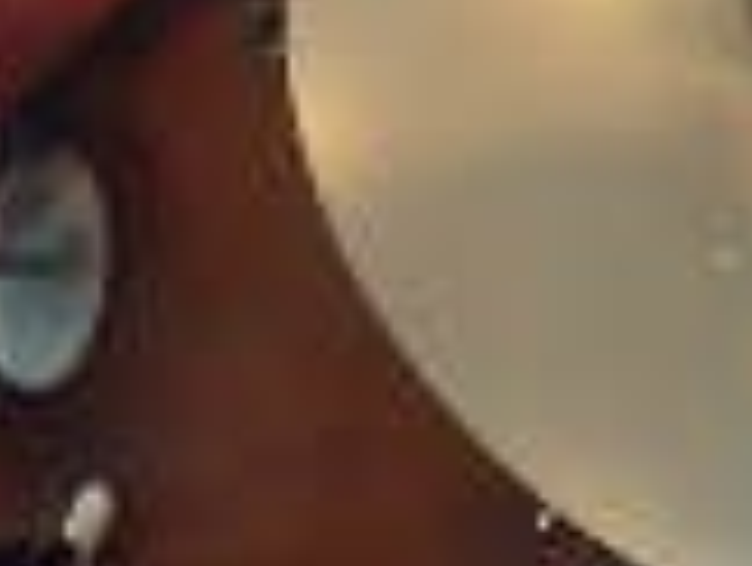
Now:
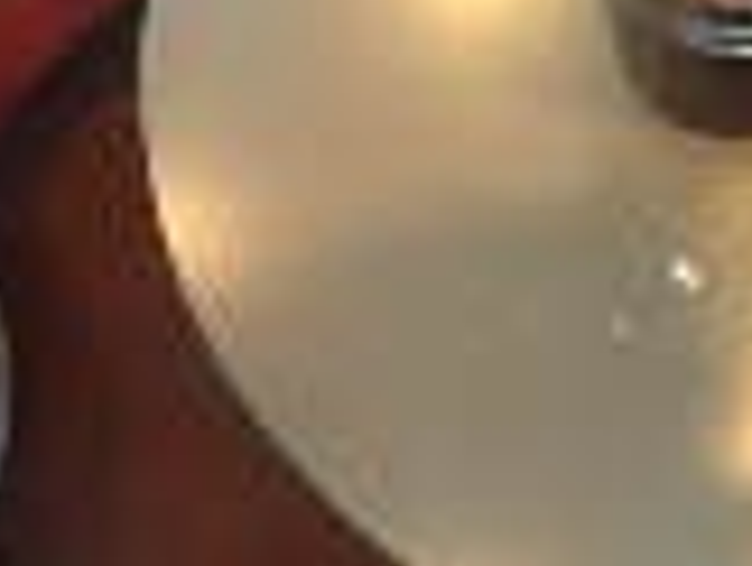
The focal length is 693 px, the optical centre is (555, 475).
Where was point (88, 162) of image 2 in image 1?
[198, 59]
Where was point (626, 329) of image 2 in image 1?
[727, 263]
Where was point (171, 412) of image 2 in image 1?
[262, 308]
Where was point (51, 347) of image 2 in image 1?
[148, 235]
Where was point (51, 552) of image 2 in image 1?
[129, 432]
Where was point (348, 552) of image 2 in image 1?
[419, 459]
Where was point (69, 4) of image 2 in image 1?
out of view
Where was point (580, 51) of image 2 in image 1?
out of view
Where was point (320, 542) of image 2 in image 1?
[393, 447]
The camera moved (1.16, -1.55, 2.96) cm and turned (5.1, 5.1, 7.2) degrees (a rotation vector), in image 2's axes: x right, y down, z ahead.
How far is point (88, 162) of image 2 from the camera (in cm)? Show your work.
Match in image 1: (198, 59)
Lens distortion: too large to triangulate
Depth by eye ≈ 126.1 cm
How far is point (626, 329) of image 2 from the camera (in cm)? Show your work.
Match in image 1: (727, 263)
Lens distortion: too large to triangulate
Depth by eye ≈ 34.5 cm
